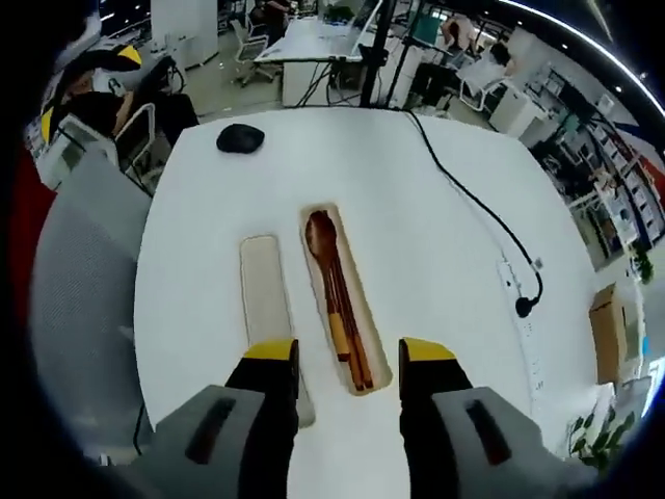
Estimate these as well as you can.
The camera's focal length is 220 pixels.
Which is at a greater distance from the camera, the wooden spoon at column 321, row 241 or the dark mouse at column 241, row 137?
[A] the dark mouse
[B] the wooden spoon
A
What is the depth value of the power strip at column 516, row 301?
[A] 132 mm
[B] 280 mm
B
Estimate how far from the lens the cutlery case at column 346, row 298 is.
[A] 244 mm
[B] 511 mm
A
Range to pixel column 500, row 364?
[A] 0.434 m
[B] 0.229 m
B
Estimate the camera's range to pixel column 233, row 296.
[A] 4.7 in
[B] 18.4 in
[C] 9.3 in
C
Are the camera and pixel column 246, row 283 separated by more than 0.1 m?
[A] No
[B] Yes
B
